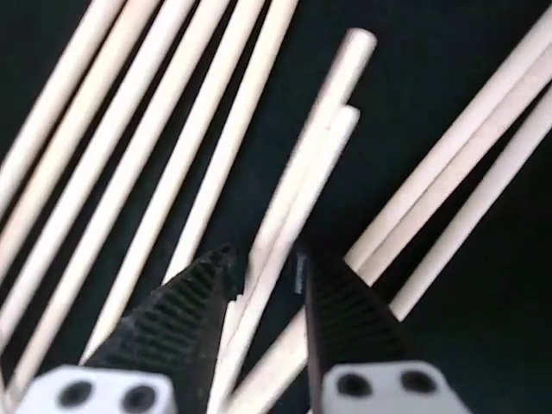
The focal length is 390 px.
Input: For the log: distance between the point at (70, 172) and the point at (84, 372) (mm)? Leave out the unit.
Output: 78
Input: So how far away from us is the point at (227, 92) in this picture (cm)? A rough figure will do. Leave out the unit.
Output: 12
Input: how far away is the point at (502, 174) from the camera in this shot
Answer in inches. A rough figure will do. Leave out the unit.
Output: 4
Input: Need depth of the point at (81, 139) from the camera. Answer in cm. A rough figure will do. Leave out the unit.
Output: 13
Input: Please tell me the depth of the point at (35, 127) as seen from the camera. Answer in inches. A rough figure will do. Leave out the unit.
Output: 5
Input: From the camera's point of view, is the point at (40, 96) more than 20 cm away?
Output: No
